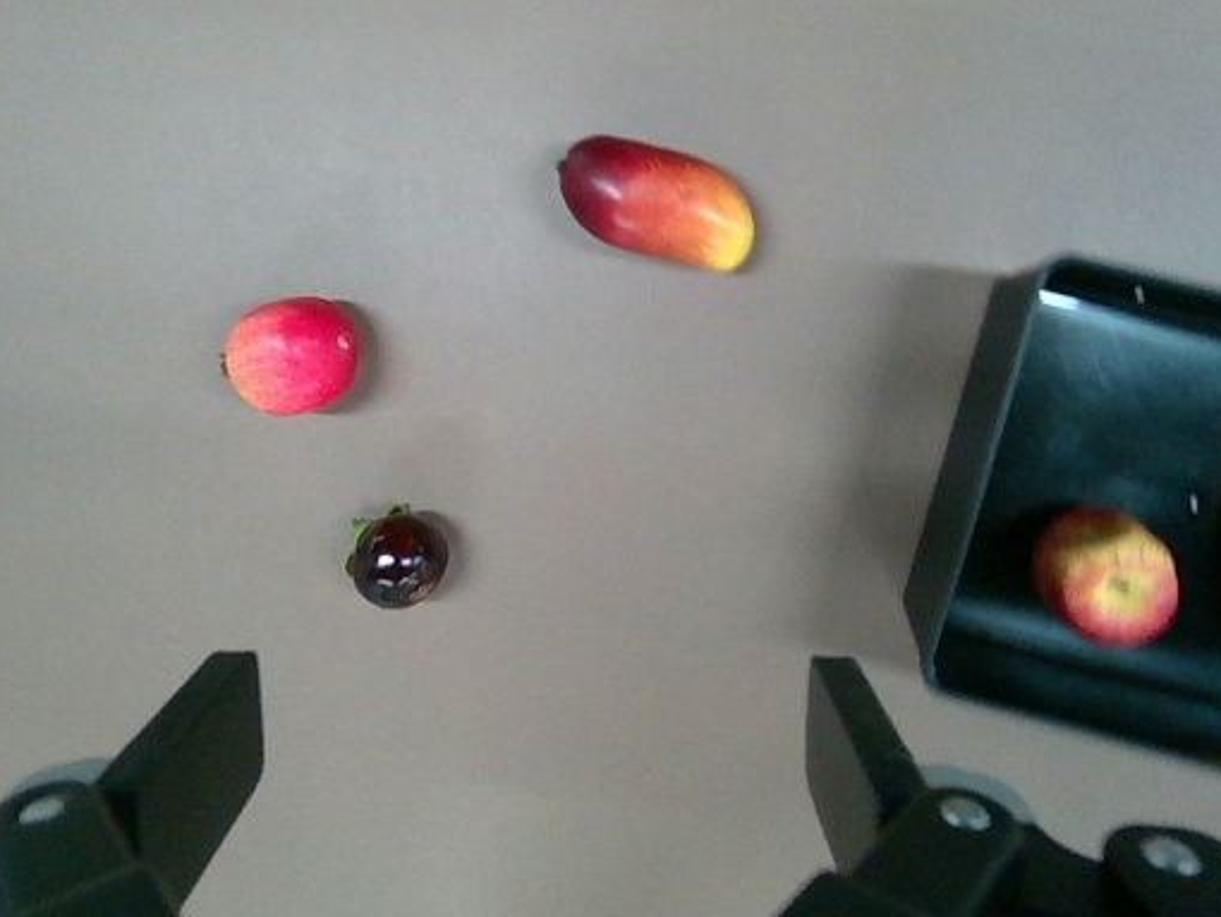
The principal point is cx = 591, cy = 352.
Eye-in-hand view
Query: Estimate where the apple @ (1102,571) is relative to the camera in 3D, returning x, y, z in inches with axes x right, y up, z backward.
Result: (11.1, -4.7, -20.0)
